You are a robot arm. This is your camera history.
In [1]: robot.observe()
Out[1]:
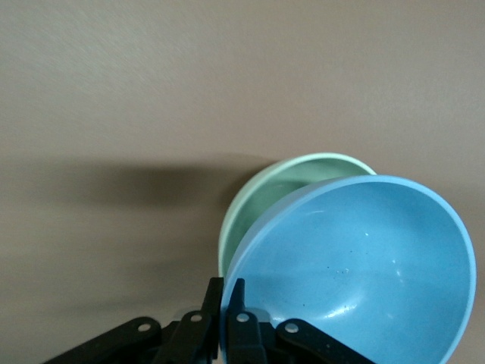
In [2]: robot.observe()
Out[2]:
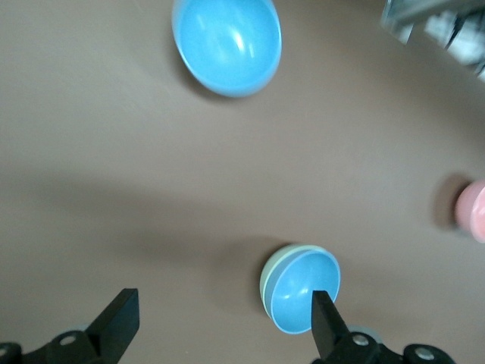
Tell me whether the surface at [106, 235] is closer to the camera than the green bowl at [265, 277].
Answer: yep
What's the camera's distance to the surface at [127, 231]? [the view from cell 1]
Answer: 8.4 in
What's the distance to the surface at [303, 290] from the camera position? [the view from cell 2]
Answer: 20.0 in
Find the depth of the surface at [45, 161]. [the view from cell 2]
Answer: 13.9 in
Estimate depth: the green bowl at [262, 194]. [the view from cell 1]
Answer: 8.4 in
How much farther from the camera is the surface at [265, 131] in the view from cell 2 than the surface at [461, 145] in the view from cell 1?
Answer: 5.9 in
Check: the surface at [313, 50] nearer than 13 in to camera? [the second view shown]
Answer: nope
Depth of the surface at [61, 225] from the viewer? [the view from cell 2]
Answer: 14.6 in
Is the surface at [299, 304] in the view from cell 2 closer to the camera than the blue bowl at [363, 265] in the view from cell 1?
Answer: nope
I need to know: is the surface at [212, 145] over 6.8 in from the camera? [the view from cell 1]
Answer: yep
